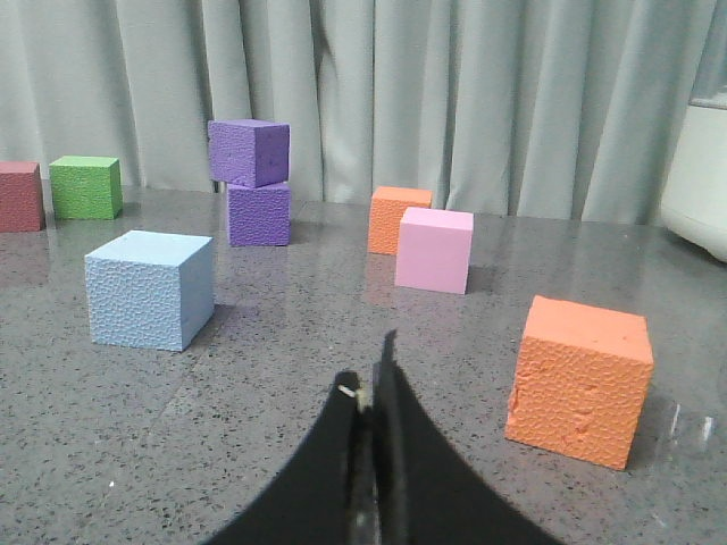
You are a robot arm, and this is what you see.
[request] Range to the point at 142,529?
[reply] 22.5 centimeters
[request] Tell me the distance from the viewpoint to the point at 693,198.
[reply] 61.6 centimeters
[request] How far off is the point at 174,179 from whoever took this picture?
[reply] 79.3 centimeters
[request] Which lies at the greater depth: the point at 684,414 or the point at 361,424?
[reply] the point at 684,414
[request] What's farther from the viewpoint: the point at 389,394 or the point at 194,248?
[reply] the point at 194,248
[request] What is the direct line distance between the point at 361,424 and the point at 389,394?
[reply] 0.7 centimeters
